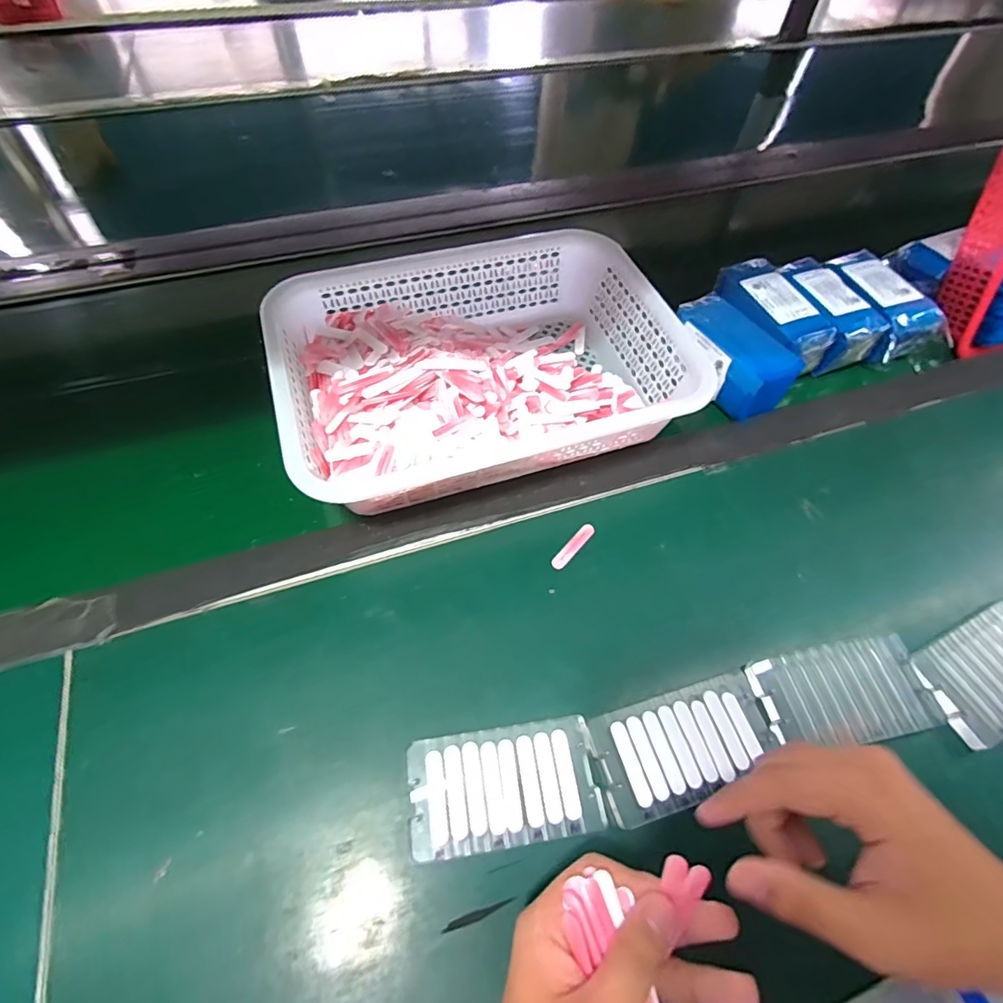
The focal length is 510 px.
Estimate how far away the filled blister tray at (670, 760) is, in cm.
34.9
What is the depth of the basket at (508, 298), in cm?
48.9
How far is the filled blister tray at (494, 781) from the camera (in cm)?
33.4
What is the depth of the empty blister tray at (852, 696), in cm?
37.3
